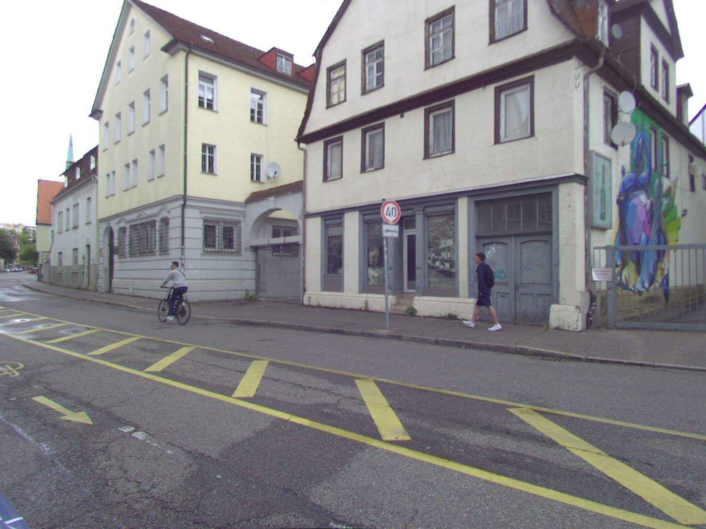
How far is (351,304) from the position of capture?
15.6m

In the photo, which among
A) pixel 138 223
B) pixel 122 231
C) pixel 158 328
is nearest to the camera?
pixel 158 328

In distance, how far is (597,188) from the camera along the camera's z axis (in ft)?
37.7

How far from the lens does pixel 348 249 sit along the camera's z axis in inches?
627

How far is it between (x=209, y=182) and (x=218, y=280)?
4312 millimetres

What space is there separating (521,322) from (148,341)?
9217 millimetres

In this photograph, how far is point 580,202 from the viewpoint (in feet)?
36.0

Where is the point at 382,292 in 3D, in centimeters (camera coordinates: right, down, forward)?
(97, 90, 1483)

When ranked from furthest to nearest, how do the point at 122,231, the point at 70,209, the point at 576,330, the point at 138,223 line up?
the point at 70,209 > the point at 122,231 > the point at 138,223 > the point at 576,330

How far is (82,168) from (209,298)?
20889 millimetres

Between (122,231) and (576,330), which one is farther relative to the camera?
(122,231)

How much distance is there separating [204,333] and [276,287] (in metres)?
11.5

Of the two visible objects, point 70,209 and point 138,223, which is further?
point 70,209

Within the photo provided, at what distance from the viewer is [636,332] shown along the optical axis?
10572 millimetres

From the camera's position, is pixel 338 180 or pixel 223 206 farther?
pixel 223 206

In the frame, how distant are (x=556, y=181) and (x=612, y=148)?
115 inches

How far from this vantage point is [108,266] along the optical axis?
26.2 meters

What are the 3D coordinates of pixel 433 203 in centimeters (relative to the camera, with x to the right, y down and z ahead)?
(241, -179, 1352)

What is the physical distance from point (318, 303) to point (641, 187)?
445 inches

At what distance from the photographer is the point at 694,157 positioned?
20116 mm

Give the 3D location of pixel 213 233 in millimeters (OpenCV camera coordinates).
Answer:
(-6666, -1448, 20586)

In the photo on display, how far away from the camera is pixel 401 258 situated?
587 inches

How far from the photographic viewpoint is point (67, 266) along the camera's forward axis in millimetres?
32586
